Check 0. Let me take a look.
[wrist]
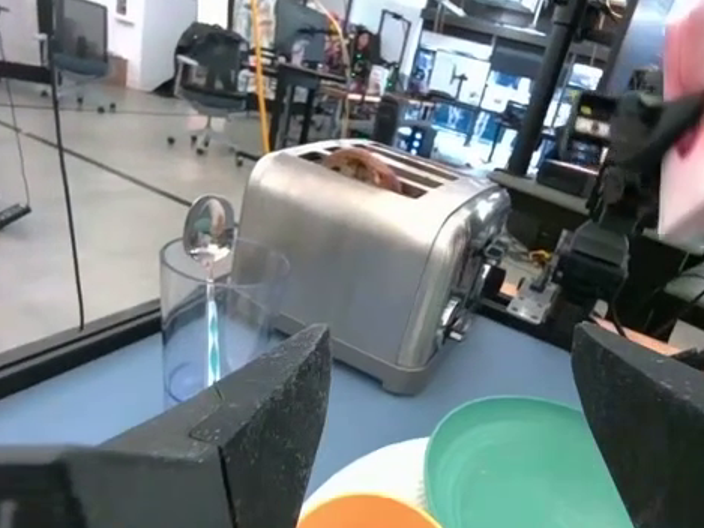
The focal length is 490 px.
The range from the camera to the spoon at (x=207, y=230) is 0.4 meters.
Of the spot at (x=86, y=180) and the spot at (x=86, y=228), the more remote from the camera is the spot at (x=86, y=180).
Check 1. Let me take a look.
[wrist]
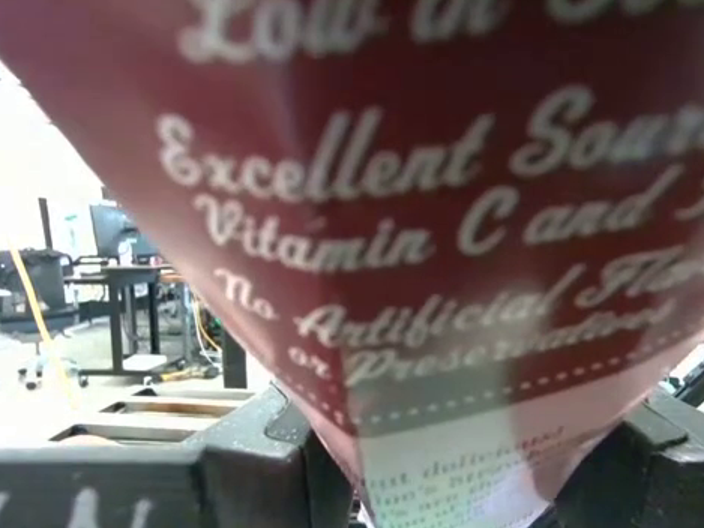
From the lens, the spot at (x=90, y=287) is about 4.0 meters away.
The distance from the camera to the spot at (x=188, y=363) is 3.8 meters.
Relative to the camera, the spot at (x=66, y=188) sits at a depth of 4.2 meters.
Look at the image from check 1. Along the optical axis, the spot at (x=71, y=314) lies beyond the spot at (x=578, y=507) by 3.9 meters.
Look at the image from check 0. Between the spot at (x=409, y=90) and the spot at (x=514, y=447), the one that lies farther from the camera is the spot at (x=409, y=90).
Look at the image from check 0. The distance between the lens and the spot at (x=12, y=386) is 0.4 meters.
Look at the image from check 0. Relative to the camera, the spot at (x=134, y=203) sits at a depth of 3.1 meters.
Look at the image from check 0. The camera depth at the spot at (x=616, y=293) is 0.6 meters.
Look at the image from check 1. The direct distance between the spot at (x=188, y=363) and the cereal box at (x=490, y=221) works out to 4.0 meters.
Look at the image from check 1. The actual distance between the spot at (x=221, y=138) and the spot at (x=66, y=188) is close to 4.8 meters.
